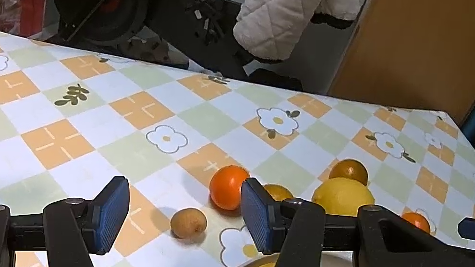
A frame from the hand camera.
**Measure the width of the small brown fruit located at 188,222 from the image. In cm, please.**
2.9 centimeters

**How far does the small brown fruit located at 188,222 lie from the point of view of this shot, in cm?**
27.3 centimeters

